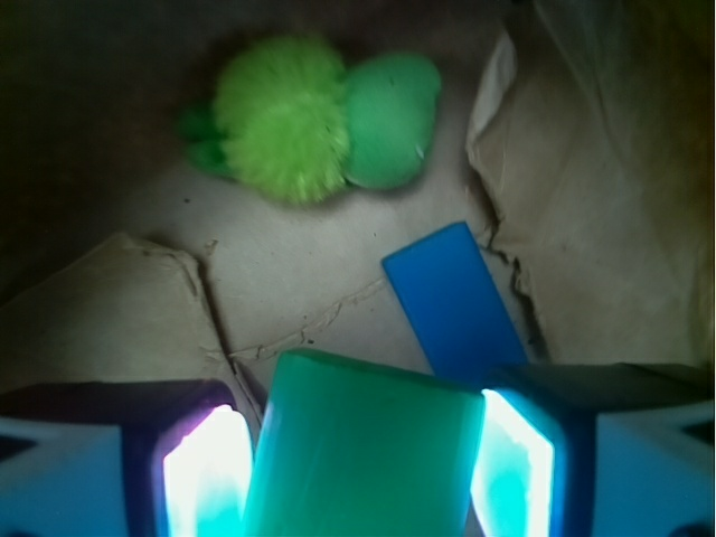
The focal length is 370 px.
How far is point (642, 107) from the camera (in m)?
0.125
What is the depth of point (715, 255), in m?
0.124
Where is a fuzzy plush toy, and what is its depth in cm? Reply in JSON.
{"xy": [297, 125], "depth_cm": 9.4}
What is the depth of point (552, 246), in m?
0.126
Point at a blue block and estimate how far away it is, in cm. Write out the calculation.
Pixel: (441, 280)
Edge pixels: (414, 330), (496, 290)
Apparent span = sqrt((496 - 414)^2 + (330 - 290)^2) = 91 px
Actual span: about 2.9 cm
Depth = focal length * actual span / apparent span = 370 * 2.9 / 91 = 11.8 cm
